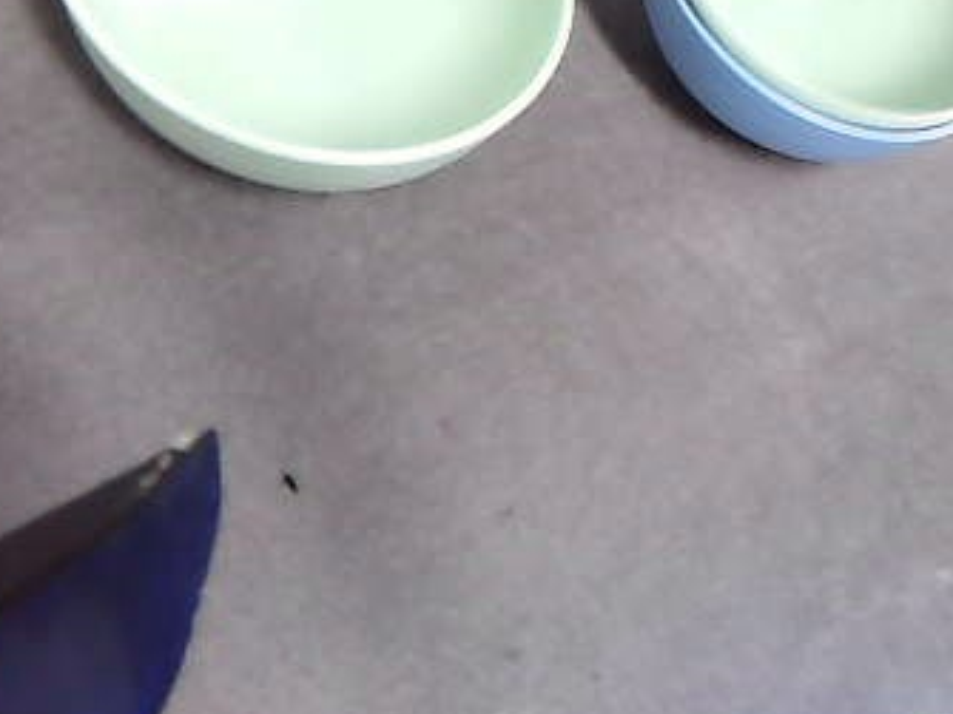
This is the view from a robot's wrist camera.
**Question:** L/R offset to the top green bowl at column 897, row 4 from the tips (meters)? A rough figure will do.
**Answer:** right: 0.08 meters

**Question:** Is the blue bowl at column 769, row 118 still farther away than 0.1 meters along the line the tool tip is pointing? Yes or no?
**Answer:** yes

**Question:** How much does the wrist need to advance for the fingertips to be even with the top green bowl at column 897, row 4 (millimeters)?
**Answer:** around 353 millimeters

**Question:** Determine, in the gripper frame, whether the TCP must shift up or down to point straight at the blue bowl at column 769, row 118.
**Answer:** down

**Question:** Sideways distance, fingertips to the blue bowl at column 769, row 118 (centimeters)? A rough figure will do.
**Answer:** right: 3 centimeters

